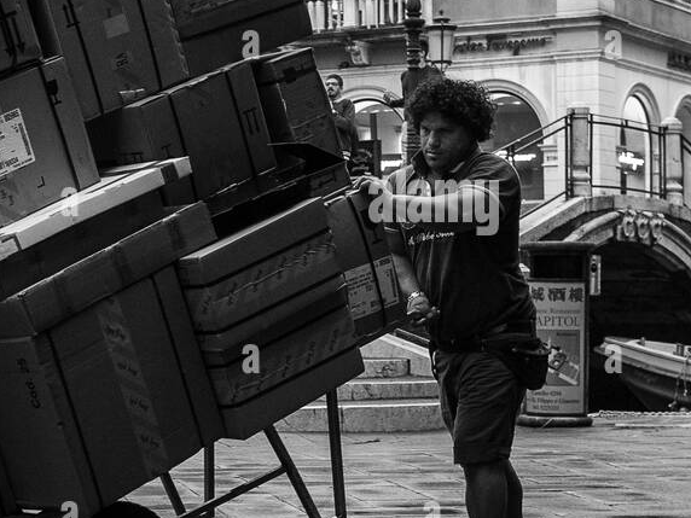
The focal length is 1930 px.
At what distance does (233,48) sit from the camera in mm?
6767

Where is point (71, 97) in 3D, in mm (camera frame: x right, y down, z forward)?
(-843, -500, 5994)

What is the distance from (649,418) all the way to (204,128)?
1126 centimetres

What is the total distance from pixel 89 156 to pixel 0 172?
0.30 m

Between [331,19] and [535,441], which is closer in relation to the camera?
[535,441]

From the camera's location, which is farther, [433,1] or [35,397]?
[433,1]

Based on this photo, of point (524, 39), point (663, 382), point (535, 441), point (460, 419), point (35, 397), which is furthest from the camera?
point (524, 39)

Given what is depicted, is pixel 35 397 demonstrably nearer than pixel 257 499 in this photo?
Yes

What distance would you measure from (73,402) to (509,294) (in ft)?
6.23

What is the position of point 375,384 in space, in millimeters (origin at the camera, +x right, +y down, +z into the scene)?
(235, 994, 15247)

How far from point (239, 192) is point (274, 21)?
0.75 m

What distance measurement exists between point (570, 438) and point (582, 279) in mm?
1606

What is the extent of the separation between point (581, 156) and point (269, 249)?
27992 mm

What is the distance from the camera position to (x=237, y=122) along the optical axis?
646 centimetres

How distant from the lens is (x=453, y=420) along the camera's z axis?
7.01 metres

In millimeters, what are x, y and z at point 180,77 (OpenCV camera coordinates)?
(-544, -599, 6407)

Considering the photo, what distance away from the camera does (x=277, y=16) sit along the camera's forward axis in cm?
686

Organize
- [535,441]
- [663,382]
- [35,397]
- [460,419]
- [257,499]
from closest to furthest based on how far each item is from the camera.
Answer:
[35,397], [460,419], [257,499], [535,441], [663,382]

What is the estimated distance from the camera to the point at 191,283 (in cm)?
594

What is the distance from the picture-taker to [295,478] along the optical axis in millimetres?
6542

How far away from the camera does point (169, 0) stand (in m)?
6.49

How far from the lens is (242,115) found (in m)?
6.48

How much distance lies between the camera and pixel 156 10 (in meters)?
6.39
